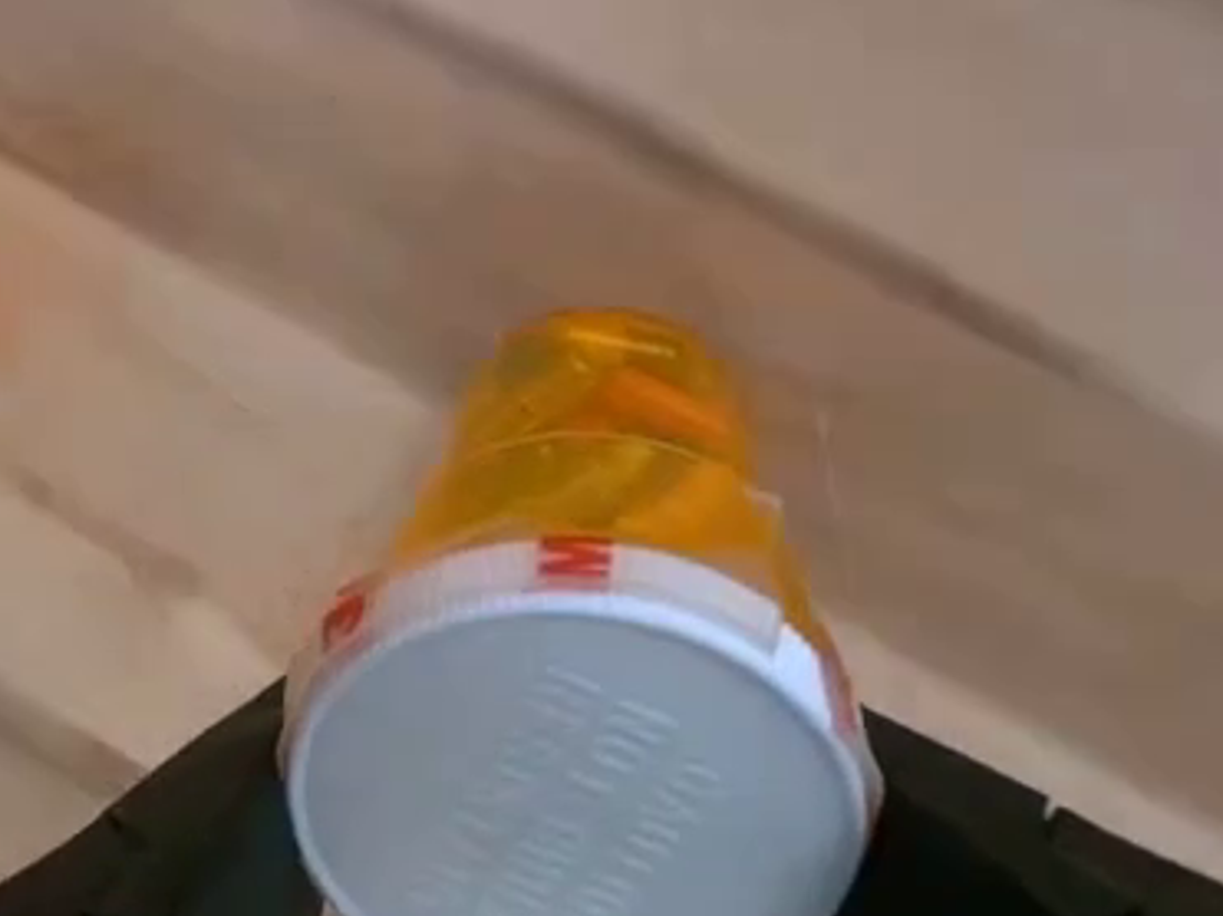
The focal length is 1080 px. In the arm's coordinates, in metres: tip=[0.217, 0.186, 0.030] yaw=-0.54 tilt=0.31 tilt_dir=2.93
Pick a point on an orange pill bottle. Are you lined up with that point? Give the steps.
Orange pill bottle: pixel (581, 644)
Where the gripper would land: (561, 715)
Error right in the picture ≈ 0.007 m
Error up in the picture ≈ 0.026 m
Picture right, in the arm's axes = (cos(yaw), sin(yaw)) = (cos(-0.54), sin(-0.54)) = (0.858, -0.514)
Picture up, in the arm's axes = (-sin(yaw), cos(yaw)) = (0.514, 0.858)
Move = error right × picture right + error up × picture up = 0.007 × (0.858, -0.514) + 0.026 × (0.514, 0.858) = (0.019, 0.019) m
New position = tip + move = (0.217, 0.186) + (0.019, 0.019) = (0.236, 0.205) m
Length of the move = √(0.019² + 0.019²) = 0.027 m
Lined up (within 0.02 m)? 0.027 ≥ 0.02, so no
